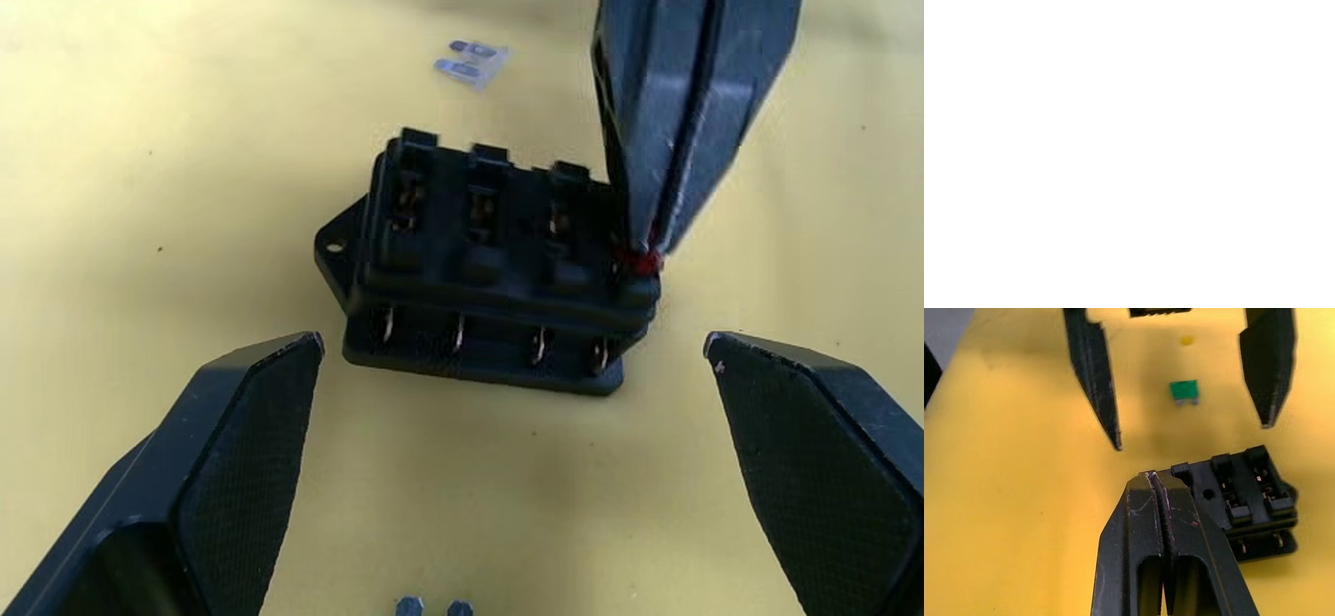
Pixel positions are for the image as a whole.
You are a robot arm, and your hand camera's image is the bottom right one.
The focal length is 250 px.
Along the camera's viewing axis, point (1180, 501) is 7.1 cm out.
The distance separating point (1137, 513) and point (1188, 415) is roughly 10.2 cm.
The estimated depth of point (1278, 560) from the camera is 11.5 cm.
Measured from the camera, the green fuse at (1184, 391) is 16.2 cm away.
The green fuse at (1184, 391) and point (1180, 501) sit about 10.9 cm from each other.
